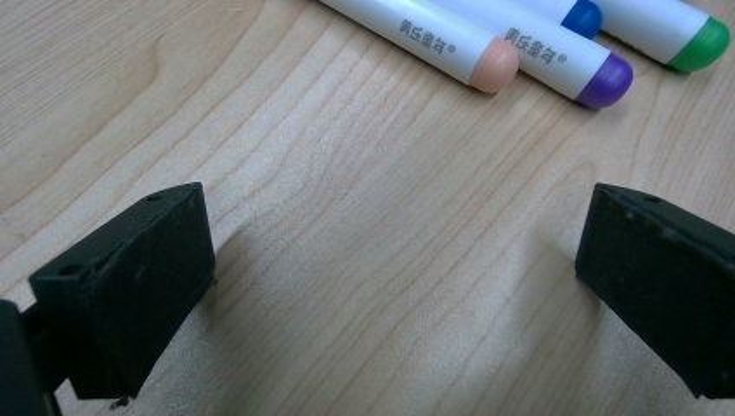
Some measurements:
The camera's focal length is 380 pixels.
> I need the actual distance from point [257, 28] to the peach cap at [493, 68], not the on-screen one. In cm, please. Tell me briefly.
distance from point [257, 28] to the peach cap at [493, 68] is roughly 7.8 centimeters
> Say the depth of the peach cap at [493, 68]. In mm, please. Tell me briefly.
The peach cap at [493, 68] lies at roughly 105 millimeters from the camera.
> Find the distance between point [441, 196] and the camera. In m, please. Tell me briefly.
Along the camera's viewing axis, point [441, 196] is 0.103 meters out.
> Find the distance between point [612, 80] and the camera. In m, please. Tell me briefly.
Along the camera's viewing axis, point [612, 80] is 0.102 meters out.
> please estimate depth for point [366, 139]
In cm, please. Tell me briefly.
From where the picture was taken, point [366, 139] is about 11.0 centimeters away.
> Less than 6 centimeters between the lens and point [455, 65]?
Nope
